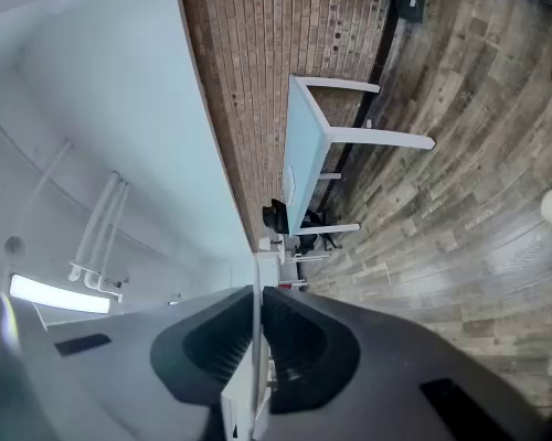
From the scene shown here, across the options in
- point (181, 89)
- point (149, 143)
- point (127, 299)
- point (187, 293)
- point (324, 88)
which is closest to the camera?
point (181, 89)

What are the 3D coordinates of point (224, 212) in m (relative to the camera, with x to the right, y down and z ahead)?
(-0.816, -0.129, 2.569)

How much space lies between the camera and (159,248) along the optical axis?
2.89 metres

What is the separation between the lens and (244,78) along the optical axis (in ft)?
3.37

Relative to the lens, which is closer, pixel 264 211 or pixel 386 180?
pixel 386 180

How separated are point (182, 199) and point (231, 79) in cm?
169.8

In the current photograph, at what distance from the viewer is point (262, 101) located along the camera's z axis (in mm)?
1221

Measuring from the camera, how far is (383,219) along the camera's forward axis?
1.37 meters

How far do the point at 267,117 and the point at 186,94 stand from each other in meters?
0.73

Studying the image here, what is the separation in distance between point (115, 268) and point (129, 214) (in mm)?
878

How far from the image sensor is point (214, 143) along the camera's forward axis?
1.42m

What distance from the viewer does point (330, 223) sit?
8.557ft

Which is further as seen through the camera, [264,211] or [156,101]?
[264,211]

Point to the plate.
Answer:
[255, 341]

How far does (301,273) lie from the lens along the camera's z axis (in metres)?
4.61

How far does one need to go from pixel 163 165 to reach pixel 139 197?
0.93 m

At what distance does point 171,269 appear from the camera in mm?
3303

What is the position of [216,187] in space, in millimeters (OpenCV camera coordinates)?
(-751, -414, 2014)
